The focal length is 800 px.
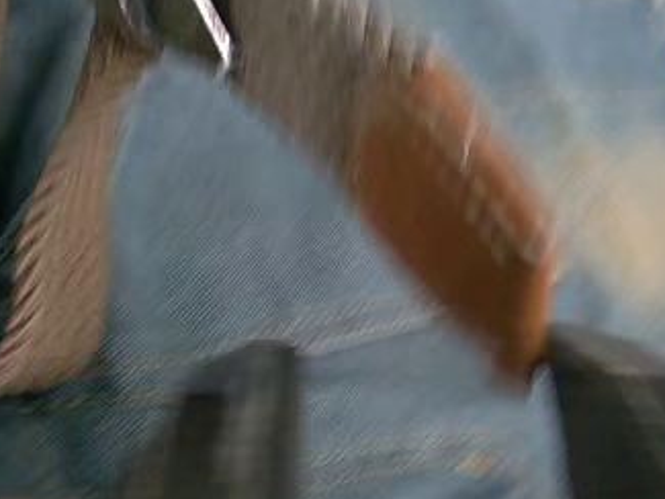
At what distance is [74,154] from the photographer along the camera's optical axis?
0.467 ft

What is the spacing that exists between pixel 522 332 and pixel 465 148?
21 millimetres

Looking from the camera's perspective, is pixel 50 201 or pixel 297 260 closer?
pixel 50 201

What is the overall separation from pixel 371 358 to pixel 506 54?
19.7 cm

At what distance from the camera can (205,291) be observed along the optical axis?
8.11 inches

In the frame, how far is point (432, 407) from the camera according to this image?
0.722 feet

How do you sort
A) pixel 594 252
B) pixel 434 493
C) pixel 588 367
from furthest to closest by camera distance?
pixel 594 252 → pixel 434 493 → pixel 588 367

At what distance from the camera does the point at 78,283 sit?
15.2 cm

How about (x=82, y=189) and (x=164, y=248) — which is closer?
(x=82, y=189)

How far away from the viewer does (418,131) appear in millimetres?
86

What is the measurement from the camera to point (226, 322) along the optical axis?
0.204 meters

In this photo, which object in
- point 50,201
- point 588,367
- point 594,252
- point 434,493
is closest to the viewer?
point 588,367

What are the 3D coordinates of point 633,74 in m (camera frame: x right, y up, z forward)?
(0.160, 0.092, 0.429)

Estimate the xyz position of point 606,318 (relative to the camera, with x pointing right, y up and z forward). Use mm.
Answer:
(100, -25, 290)

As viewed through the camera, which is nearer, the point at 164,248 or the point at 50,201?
the point at 50,201

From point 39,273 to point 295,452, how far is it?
86 millimetres

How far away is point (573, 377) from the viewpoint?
0.081 metres

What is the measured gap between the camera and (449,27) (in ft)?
1.146

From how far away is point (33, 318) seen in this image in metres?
0.146

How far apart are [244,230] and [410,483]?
0.082 m

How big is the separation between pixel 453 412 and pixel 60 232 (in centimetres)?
12.4

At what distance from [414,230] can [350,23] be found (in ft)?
0.079

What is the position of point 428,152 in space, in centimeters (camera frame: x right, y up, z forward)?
(1.0, 1.0, 8.6)
